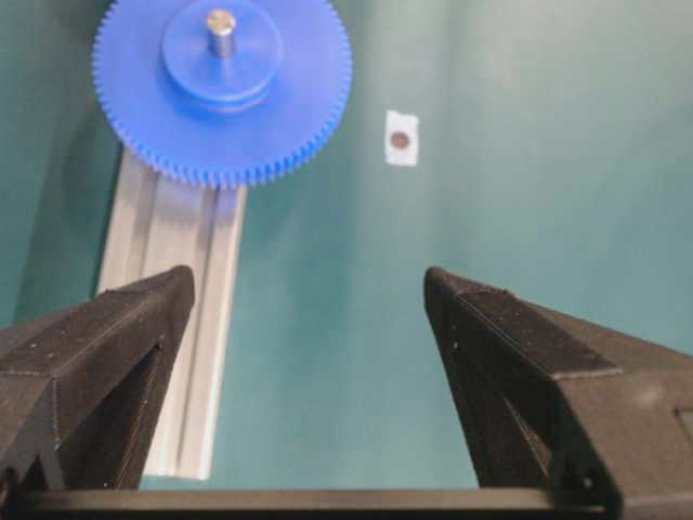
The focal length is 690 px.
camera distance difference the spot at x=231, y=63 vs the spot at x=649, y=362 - 0.220 metres
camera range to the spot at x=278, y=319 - 0.350 metres
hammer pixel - Can't see any hammer
